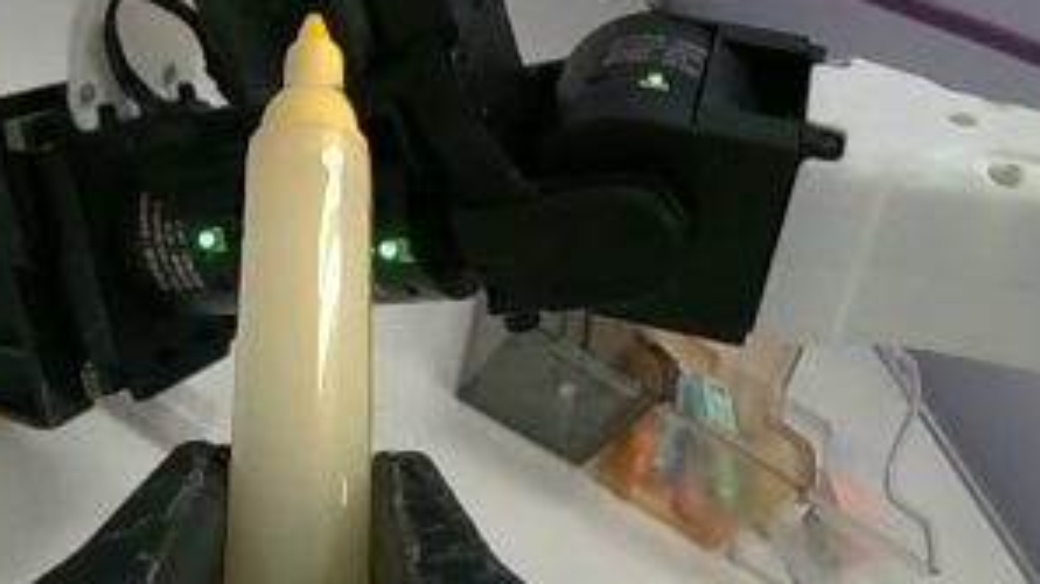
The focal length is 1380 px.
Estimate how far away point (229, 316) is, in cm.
44.2
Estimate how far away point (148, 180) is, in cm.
39.3
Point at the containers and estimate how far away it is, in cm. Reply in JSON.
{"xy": [702, 438], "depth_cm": 63.1}
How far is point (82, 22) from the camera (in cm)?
39.6
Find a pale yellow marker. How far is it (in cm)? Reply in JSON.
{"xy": [302, 410], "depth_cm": 13.3}
